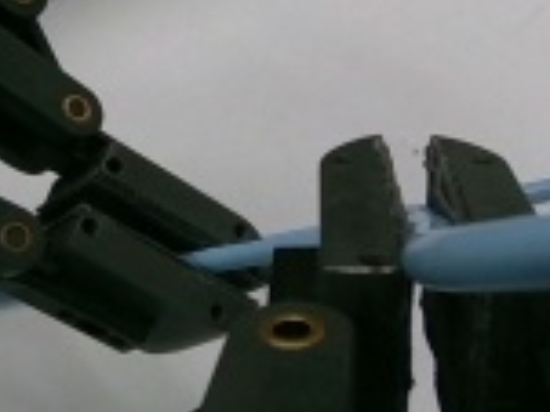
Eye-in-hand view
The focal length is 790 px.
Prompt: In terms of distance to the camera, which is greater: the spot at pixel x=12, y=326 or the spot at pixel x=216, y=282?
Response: spot at pixel x=12, y=326

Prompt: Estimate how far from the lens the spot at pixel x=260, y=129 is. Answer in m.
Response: 0.269

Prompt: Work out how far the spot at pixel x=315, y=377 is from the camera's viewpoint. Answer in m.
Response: 0.065

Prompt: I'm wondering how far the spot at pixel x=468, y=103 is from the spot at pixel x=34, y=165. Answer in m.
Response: 0.160

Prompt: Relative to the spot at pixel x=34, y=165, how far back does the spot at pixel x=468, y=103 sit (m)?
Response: 0.116

